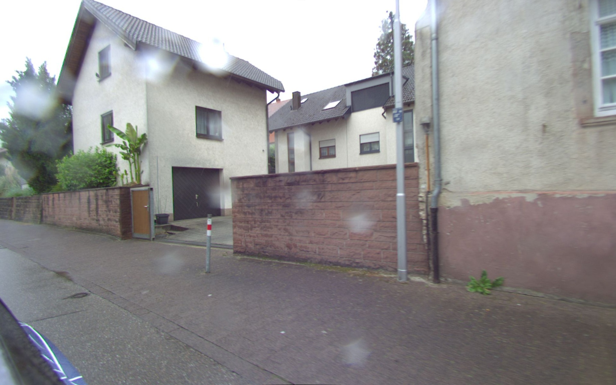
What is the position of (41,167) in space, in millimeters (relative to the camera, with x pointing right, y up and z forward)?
(-13116, 1183, 16072)

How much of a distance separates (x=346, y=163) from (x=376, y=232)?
17.4 m

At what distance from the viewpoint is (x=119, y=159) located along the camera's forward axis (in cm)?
1333

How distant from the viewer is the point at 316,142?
78.6 ft

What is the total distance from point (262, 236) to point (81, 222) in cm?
969

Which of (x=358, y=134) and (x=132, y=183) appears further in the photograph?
(x=358, y=134)

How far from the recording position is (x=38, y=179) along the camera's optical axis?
16.5 m

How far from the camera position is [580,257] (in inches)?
136

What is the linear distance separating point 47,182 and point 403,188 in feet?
63.2

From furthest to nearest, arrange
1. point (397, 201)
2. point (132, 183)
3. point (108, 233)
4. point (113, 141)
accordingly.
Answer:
point (113, 141), point (132, 183), point (108, 233), point (397, 201)

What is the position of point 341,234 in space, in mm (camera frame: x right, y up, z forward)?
(671, -729, 5553)

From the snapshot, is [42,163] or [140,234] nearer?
[140,234]

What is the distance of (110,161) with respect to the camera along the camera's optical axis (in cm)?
1368

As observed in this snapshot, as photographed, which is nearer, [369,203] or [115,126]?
[369,203]

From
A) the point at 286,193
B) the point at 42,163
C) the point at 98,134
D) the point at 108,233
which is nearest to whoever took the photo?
the point at 286,193

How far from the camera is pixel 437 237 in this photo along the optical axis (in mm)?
4452

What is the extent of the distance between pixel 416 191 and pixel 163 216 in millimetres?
10092

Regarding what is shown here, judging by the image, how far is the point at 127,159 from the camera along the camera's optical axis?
469 inches

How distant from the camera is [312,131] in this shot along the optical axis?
2419 centimetres

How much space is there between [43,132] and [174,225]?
9682 mm

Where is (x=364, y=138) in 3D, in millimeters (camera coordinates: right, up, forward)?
(4114, 3461, 21503)

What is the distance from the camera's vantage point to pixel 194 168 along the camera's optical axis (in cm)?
1335

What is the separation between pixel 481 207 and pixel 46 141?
19.6 metres
